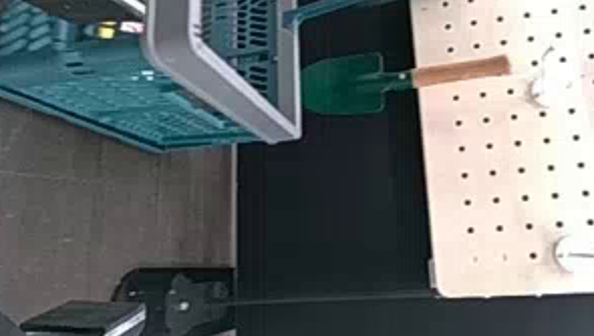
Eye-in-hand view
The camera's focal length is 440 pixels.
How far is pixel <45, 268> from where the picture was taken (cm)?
33.3cm
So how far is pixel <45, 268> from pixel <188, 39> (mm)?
205mm
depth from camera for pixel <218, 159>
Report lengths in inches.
23.3in
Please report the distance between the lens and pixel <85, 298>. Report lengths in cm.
36.7cm
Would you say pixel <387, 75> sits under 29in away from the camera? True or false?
True
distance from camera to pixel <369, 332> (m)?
0.516m
